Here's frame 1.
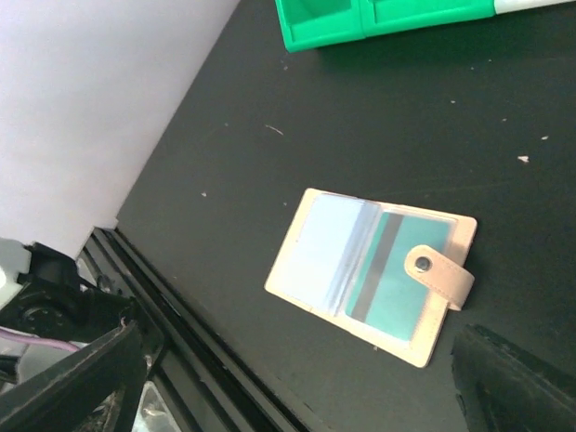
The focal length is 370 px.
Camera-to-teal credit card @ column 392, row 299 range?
25.2 cm.
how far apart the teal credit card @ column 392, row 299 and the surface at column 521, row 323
They're about 7.7 cm apart.
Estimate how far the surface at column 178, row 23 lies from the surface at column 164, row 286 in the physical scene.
The distance is about 52.6 cm.
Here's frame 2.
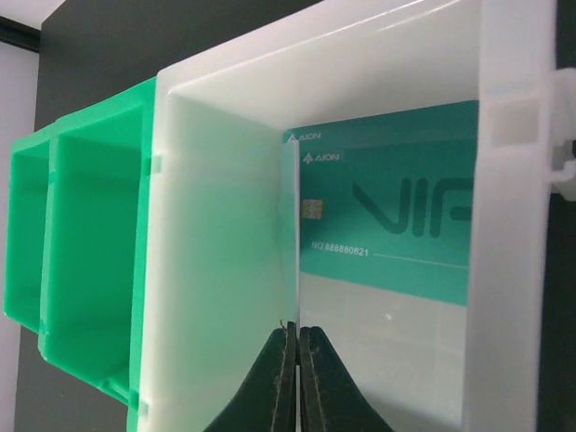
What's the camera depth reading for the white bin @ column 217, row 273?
14.6 cm or so.
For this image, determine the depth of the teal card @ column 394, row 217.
13.1 cm or so.
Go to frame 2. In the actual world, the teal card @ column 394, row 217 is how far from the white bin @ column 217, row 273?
Around 7.2 cm, point to point.
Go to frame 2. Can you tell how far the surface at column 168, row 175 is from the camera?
I'd say 13.1 cm.
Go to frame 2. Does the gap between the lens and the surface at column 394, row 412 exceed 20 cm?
no
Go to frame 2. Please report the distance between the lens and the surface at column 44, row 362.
Estimated at 47.4 cm.
